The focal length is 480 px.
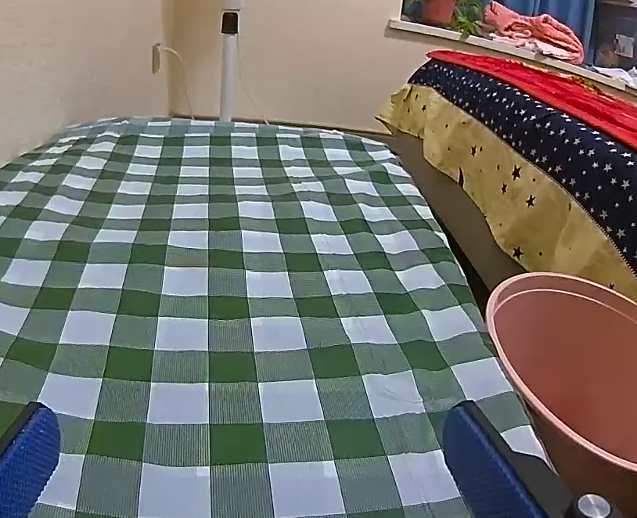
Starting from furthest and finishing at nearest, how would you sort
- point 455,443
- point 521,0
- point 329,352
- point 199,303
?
point 521,0 → point 199,303 → point 329,352 → point 455,443

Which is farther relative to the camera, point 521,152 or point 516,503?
point 521,152

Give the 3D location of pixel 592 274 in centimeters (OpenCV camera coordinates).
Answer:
(33.3, 1.6, 51.7)

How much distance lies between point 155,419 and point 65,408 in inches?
1.95

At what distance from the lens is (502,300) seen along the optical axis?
1.352ft

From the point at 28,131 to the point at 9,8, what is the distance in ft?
0.56

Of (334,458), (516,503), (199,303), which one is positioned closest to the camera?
(516,503)

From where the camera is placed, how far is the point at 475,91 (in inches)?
34.72

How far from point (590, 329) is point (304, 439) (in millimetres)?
369

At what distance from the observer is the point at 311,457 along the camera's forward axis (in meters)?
0.23

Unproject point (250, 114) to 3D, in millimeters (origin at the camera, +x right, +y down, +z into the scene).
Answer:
(-232, -515, 1656)

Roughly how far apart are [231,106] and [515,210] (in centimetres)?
101.9

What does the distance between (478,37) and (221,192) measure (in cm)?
153.7

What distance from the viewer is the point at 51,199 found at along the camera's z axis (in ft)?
1.33

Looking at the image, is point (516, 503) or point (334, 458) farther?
point (334, 458)

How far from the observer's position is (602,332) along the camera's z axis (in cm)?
44.8

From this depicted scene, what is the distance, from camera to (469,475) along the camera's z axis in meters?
0.10

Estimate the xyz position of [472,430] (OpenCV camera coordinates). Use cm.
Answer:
(3.5, 3.7, 9.9)

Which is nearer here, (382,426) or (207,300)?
(382,426)

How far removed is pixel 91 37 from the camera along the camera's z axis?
72.1 centimetres

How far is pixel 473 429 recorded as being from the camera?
98 millimetres

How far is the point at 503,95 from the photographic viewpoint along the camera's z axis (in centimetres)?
79.1

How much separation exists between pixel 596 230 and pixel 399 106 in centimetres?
84.9
